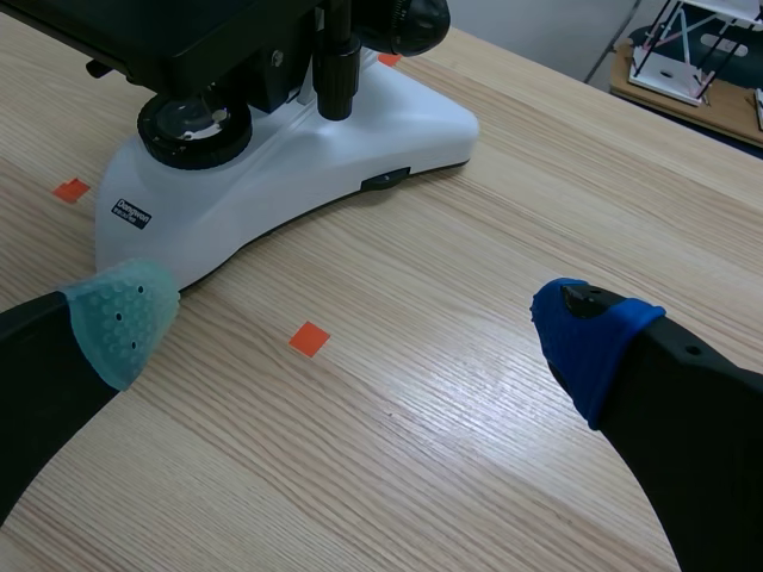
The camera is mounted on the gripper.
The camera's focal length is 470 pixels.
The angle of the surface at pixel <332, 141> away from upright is 62 deg.
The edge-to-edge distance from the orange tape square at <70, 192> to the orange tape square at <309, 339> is 196 mm.
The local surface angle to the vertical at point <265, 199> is 5 deg.
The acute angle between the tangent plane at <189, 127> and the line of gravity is 83 deg.
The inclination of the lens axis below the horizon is 59 deg.
